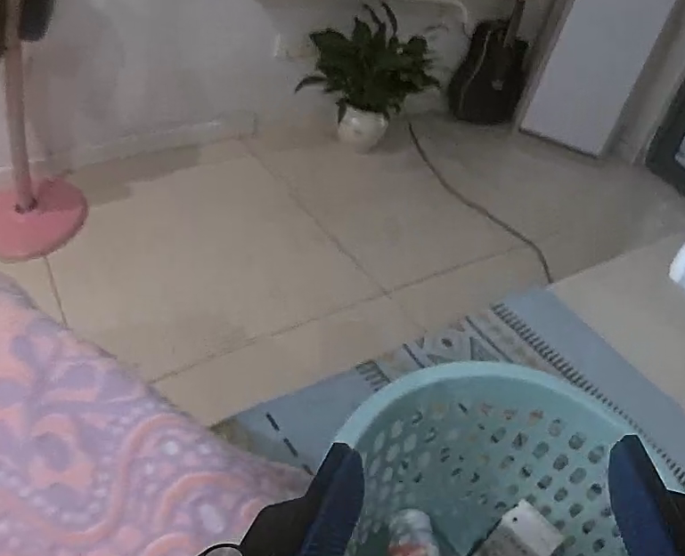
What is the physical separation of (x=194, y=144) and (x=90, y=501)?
1790 millimetres

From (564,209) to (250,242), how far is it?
1.224 metres

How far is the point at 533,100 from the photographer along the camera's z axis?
7.773 ft

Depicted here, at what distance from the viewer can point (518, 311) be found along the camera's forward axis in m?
0.859

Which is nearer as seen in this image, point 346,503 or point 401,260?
point 346,503

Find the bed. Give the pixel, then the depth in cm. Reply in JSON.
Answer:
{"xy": [44, 423], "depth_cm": 21.0}

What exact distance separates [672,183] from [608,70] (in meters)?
0.835

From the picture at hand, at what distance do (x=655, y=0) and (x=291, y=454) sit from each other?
93.11 inches

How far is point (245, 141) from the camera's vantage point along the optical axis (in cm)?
190.6

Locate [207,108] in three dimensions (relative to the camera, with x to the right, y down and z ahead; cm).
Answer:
(-48.4, -56.9, 178.2)

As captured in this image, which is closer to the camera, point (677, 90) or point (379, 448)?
point (379, 448)

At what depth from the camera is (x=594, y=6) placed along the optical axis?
2009 mm

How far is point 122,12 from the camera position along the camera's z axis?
4.563 feet

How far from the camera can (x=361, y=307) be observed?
1.386 metres

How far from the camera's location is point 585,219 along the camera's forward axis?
1986mm

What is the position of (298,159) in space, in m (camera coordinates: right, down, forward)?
(-0.162, -0.406, 1.878)

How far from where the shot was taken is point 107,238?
1.410m

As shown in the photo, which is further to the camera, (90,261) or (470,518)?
(90,261)
